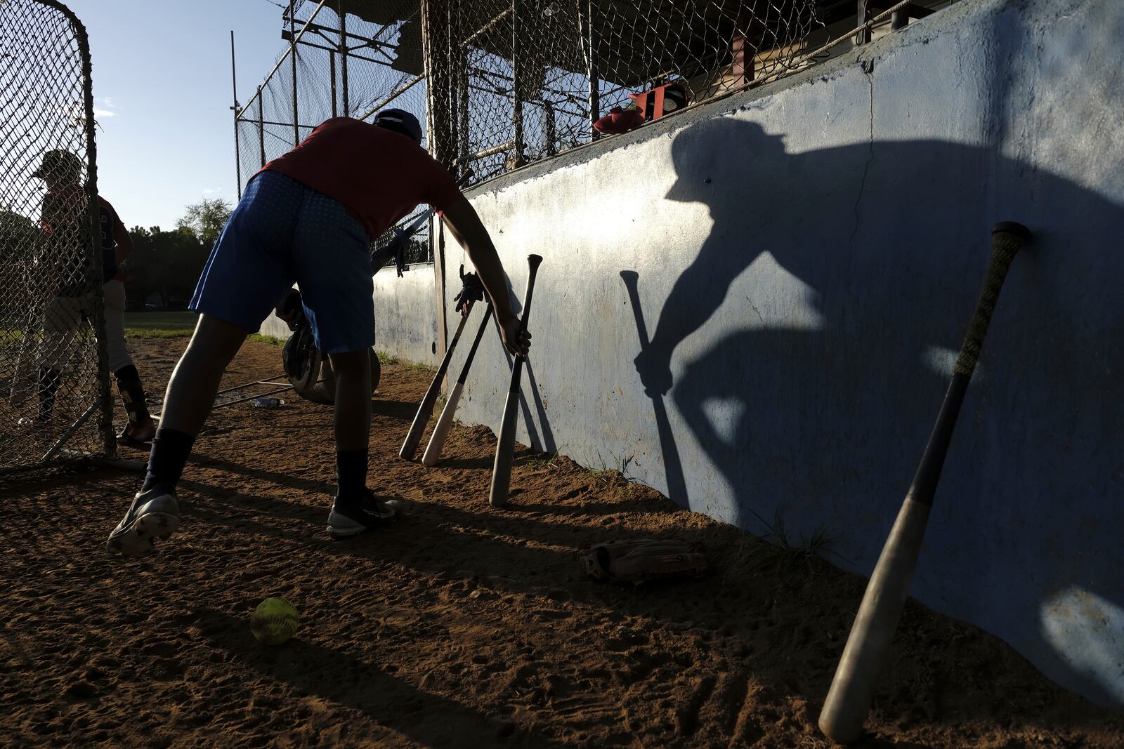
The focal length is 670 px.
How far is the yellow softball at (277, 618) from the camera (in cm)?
176.3
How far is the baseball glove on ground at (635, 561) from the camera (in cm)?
202.5
